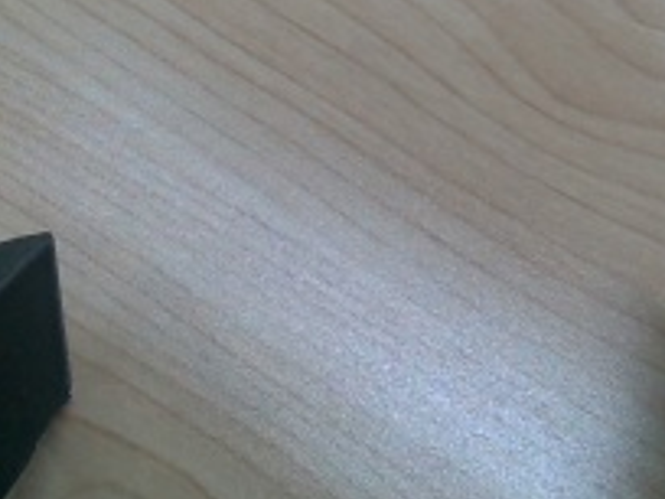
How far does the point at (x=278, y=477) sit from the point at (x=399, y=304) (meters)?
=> Approximately 0.029 meters.
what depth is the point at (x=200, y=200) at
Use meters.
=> Depth: 0.111 meters.
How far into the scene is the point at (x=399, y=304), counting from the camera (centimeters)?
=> Looks like 10.4 centimeters.
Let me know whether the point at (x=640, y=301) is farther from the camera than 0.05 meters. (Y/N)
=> Y
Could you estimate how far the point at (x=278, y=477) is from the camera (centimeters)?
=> 9.4 centimeters from the camera.
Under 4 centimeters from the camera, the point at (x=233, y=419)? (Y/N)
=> N
